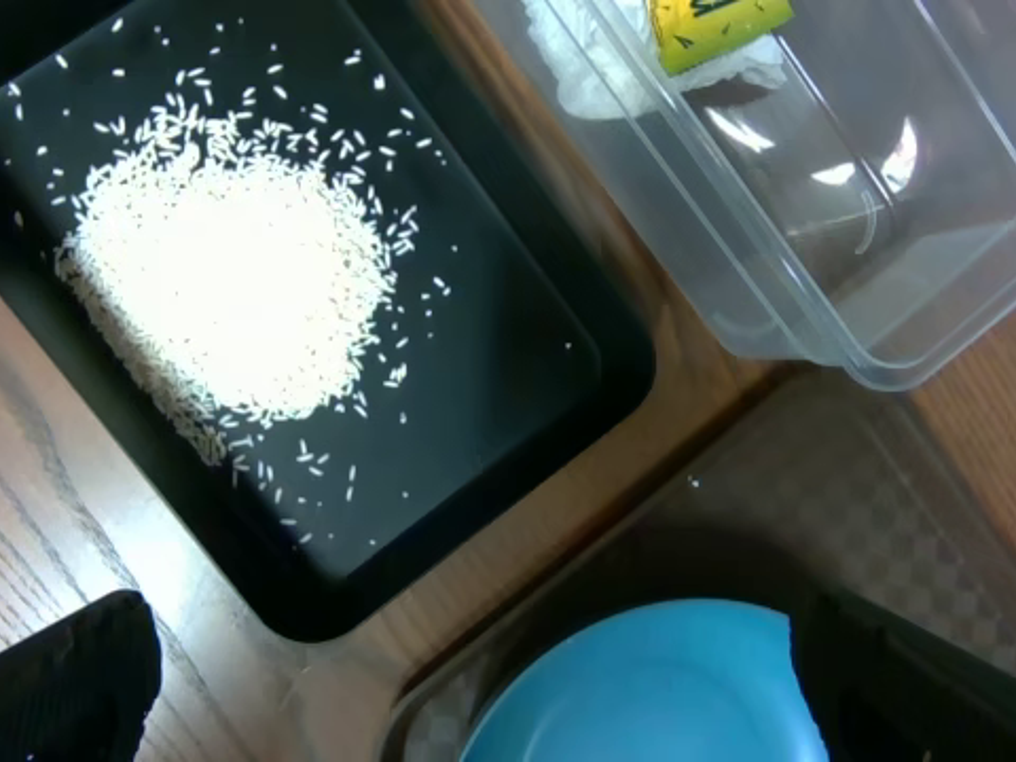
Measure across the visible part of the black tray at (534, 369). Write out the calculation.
Physical span ~ 20.4 cm
Opposite edges: (65, 373), (454, 70)
Apparent span = sqrt((454 - 65)**2 + (373 - 70)**2) = 493 px
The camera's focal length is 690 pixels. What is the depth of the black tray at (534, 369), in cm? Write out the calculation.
Distance from the camera = focal length * physical span / apparent span = 690 * 20.4 / 493 = 28.6 cm
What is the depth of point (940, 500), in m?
0.336
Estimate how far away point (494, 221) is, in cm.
30.6
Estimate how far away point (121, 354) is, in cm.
28.4
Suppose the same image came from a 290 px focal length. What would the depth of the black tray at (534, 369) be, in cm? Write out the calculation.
Distance from the camera = focal length * physical span / apparent span = 290 * 20.4 / 493 = 12.0 cm
